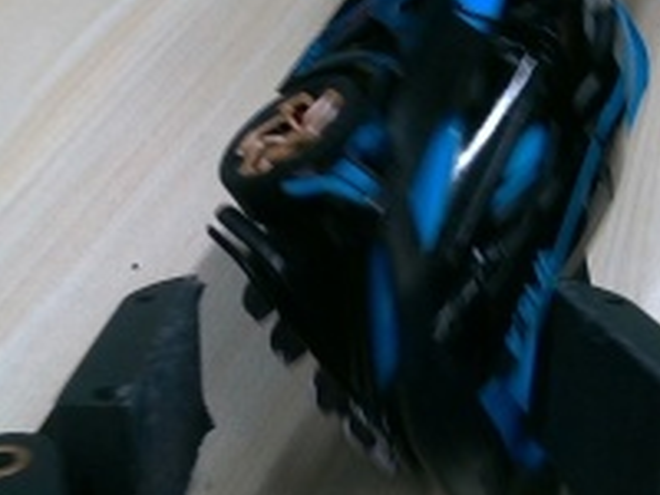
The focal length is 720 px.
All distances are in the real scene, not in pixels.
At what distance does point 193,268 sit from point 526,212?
7.9cm

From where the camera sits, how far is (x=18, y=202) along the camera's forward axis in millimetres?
154

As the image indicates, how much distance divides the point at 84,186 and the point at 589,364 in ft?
0.383

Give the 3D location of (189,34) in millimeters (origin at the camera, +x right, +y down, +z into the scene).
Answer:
(-37, -56, 190)

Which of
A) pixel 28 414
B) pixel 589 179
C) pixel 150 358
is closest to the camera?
pixel 150 358

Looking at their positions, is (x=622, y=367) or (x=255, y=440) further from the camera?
(x=255, y=440)

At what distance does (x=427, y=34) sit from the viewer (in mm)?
91

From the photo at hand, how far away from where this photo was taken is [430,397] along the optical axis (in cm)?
8.3

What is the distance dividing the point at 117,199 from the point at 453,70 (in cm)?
9.2

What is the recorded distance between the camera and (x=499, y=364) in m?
0.087

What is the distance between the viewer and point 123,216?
15.4 cm

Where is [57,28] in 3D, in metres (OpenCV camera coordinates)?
(-0.071, -0.057, 0.188)

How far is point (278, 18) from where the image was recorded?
198mm

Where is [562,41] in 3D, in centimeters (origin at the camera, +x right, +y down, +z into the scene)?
(3.0, -2.7, 9.6)

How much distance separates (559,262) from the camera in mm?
92

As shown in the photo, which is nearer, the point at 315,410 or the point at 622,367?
the point at 622,367

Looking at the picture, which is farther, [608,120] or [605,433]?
[608,120]

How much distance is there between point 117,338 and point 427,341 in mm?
35

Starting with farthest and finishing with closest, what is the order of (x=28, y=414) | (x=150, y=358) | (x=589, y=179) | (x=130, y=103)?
(x=130, y=103) → (x=28, y=414) → (x=589, y=179) → (x=150, y=358)

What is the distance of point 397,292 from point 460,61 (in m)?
0.030

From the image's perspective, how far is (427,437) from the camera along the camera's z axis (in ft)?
0.275

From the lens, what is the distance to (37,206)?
0.505ft

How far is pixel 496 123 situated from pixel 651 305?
8.5cm
